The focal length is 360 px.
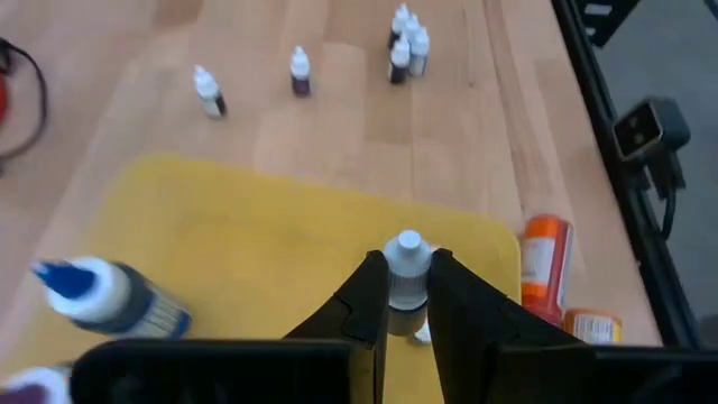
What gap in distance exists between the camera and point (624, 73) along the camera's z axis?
166.4cm

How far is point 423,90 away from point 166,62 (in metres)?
0.26

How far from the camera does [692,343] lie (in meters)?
0.27

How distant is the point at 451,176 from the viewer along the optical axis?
325 millimetres

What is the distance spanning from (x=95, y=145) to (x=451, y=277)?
0.34 metres

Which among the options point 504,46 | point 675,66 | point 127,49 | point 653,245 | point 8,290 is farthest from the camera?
point 675,66

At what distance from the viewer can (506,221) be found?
0.31m

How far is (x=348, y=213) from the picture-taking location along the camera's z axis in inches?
11.76

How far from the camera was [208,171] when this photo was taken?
1.000 feet

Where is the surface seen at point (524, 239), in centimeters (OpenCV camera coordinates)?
(12.6, 2.6, 28.2)

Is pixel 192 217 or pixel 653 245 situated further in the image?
pixel 653 245

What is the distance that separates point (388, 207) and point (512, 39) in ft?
0.91

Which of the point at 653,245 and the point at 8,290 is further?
the point at 653,245

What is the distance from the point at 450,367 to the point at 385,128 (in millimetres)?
297

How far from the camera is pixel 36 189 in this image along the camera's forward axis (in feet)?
0.93

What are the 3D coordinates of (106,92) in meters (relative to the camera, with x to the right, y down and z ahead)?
(-0.238, -0.105, 0.333)

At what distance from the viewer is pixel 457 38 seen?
415 millimetres

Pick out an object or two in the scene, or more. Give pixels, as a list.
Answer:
- small food coloring bottle [406,269]
